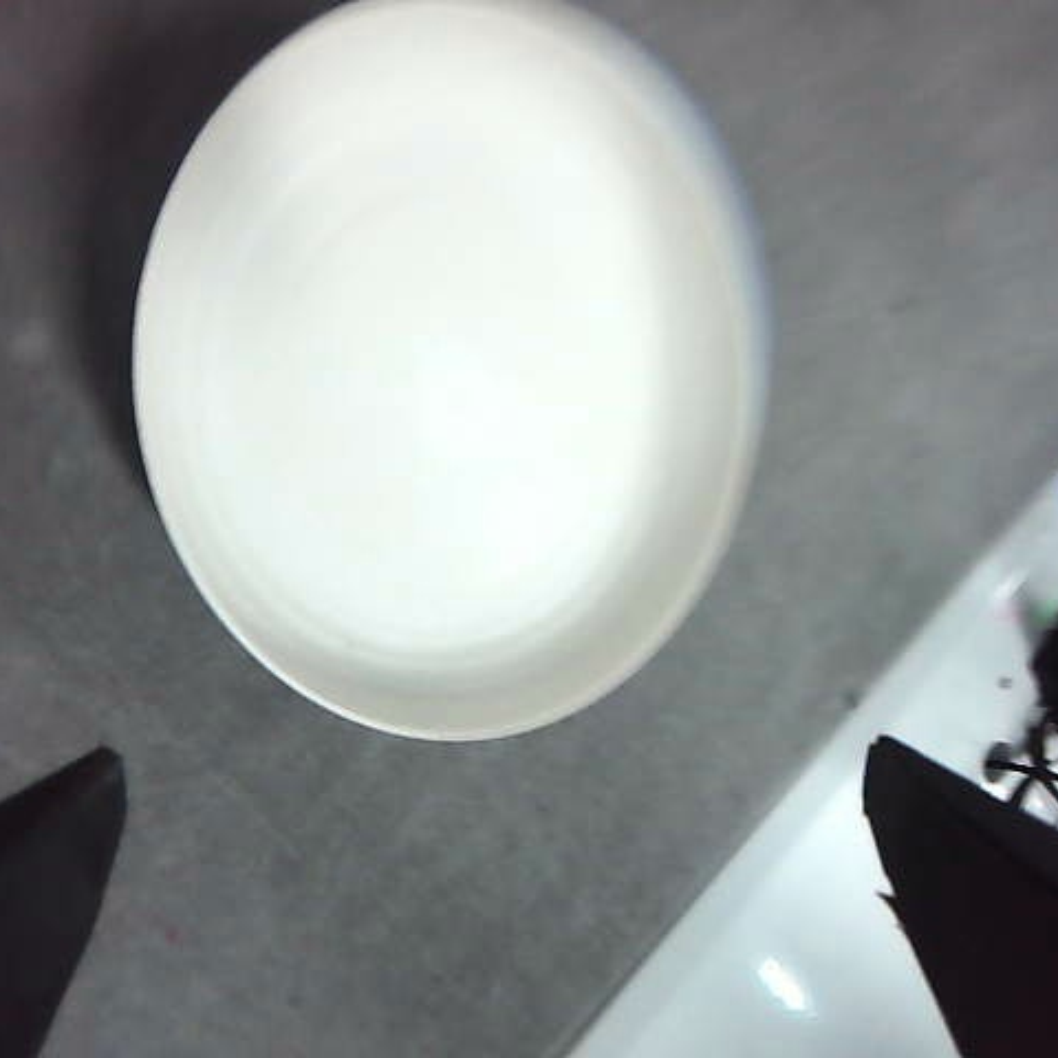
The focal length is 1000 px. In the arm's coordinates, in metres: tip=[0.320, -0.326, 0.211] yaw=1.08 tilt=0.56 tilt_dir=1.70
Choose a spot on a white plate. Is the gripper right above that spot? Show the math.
White plate: at (448, 366)
Where the gripper would land: (231, 620)
Offset right in the image ≈ 0.072 m
Offset up in the image ≈ 0.071 m
Image right, in the arm's axes = (cos(yaw), sin(yaw)) = (cos(1.08), sin(1.08)) = (0.471, 0.882)
Image up, in the arm's axes = (-sin(yaw), cos(yaw)) = (-0.882, 0.471)
Move = offset right × image right + offset up × image up = 0.072 × (0.471, 0.882) + 0.071 × (-0.882, 0.471) = (-0.029, 0.097) m
Goal = tip + move = (0.320, -0.326) + (-0.029, 0.097) = (0.291, -0.229) m
Distance to move = √((-0.029)² + 0.097²) = 0.101 m
Lined up (within 0.02 m)? 0.101 ≥ 0.02, so no
